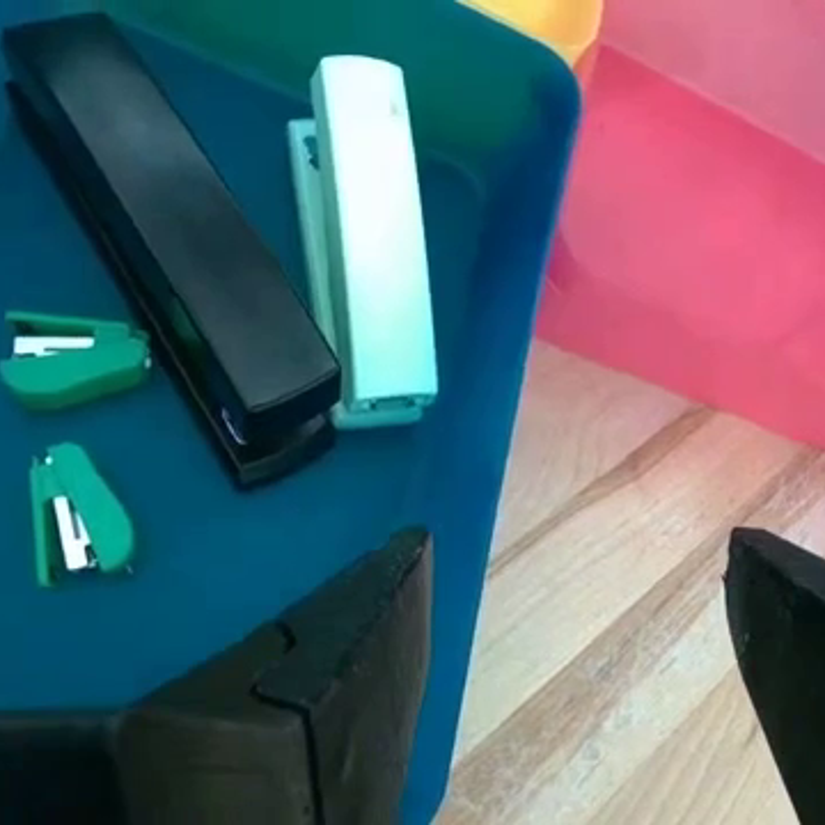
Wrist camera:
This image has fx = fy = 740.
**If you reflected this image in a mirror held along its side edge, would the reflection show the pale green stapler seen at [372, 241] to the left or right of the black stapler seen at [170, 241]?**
left

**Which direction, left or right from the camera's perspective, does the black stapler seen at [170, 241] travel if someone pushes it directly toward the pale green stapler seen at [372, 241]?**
right

